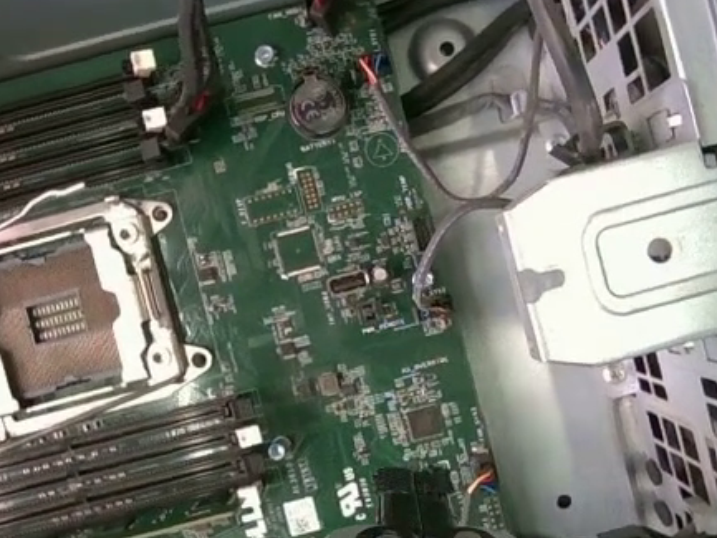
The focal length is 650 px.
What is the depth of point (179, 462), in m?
0.241
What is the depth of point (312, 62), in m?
0.244
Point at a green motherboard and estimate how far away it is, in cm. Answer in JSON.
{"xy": [293, 237], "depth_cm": 24.4}
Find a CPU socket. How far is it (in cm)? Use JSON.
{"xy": [50, 307], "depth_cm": 24.1}
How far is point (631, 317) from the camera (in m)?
0.165
